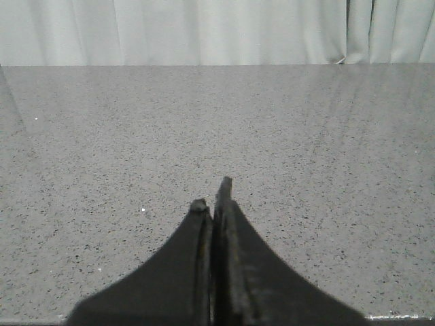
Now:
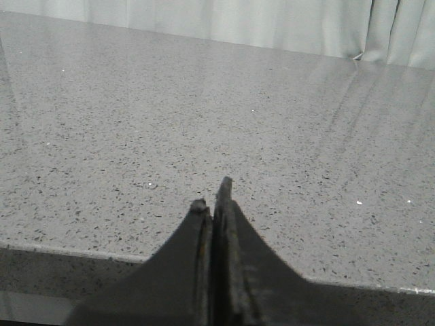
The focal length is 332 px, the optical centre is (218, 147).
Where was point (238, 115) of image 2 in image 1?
[231, 159]
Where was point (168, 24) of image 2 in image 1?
[161, 57]
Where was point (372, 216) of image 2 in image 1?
[344, 251]
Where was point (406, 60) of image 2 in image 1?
[388, 57]
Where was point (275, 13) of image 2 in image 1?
[258, 33]
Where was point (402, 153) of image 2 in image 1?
[374, 178]
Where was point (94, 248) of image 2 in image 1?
hidden
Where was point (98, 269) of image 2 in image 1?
out of view
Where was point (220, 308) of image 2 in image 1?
on the gripper
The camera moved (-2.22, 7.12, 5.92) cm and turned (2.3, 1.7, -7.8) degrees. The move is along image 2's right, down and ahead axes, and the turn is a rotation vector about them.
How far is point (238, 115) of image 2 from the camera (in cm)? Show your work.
Match in image 1: (231, 159)
Lens distortion: small
Without the rotation = (231, 159) rotated by (-2.3, -1.7, 7.8) degrees = (219, 173)
Disparity in y = 173 - 115 = 58 px
Pixels from centre = 173 - 147 = 26 px
Depth = (focal length * move down - pixels from centre * move ahead) / disparity = (332 * 7.12 - 26 * 5.92) / 58 = (2363.84 - 153.92) / 58 = 2209.92 / 58 = 38.1 cm
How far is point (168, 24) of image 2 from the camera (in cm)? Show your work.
Match in image 1: (161, 57)
Lens distortion: small
Without the rotation = (161, 57) rotated by (-2.3, -1.7, 7.8) degrees = (163, 63)
Disparity in y = 63 - 24 = 39 px
Pixels from centre = 63 - 147 = -84 px
Depth = (focal length * move down - pixels from centre * move ahead) / disparity = (332 * 7.12 - (-84) * 5.92) / 39 = (2363.84 - (-497.28)) / 39 = 2861.12 / 39 = 73.4 cm
